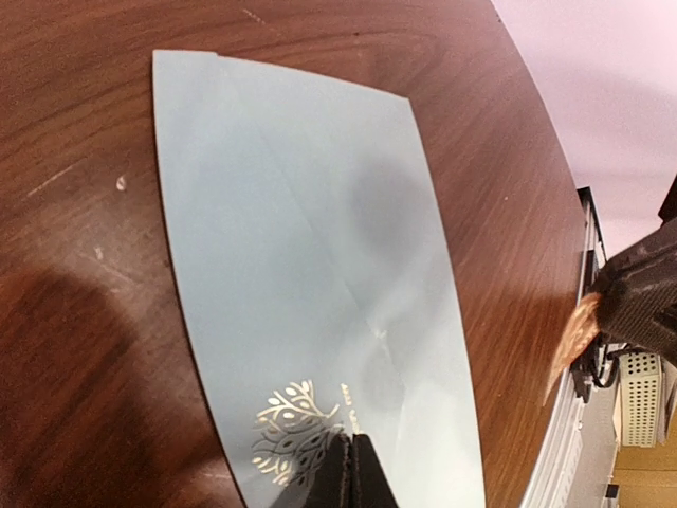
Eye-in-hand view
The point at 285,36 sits 108 mm from the camera.
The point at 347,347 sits 108 mm from the camera.
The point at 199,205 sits 83 mm from the camera.
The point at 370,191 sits 126 mm from the camera.
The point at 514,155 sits 241 mm from the camera.
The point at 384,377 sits 116 mm from the camera.
